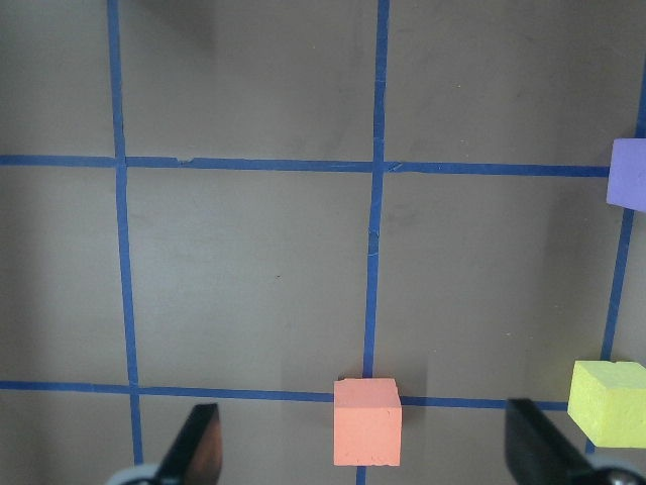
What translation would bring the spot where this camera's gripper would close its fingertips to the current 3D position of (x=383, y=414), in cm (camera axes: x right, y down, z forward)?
(4.1, 9.8, 26.5)

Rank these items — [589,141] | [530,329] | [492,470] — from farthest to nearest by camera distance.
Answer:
1. [492,470]
2. [530,329]
3. [589,141]

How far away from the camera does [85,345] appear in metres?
0.487

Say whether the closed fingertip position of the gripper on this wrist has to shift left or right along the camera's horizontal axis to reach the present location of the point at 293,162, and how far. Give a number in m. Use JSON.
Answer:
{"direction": "left", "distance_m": 0.042}

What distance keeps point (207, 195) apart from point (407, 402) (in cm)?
29.2

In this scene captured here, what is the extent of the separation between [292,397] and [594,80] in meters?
0.418

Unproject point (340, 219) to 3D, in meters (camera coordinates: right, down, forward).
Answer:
(0.015, -0.022, 0.452)

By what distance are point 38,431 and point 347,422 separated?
346mm

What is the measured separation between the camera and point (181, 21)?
42.1 centimetres

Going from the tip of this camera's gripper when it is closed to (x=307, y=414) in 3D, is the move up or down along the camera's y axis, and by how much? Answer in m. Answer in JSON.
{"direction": "down", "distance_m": 0.123}

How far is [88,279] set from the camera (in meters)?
0.473

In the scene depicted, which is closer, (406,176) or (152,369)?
(406,176)

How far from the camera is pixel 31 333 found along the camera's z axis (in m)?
0.487

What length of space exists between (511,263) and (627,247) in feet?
0.361

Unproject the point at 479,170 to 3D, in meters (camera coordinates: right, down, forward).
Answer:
(0.144, -0.067, 0.437)

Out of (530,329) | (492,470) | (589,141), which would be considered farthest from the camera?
(492,470)

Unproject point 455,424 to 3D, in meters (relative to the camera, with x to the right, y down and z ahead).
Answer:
(0.136, 0.190, 0.490)

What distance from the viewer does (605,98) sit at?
1.380ft

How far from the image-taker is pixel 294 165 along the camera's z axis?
0.443 meters

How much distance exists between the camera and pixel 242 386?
49.0 centimetres

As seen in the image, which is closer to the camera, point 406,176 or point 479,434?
point 406,176

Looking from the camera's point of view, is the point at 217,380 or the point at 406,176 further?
the point at 217,380

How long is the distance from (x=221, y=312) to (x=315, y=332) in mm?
97

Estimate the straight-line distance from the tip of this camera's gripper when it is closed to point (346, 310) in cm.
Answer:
31.0

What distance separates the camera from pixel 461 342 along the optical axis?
0.472m

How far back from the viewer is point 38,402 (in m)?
0.503

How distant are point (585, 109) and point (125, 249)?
1.488ft
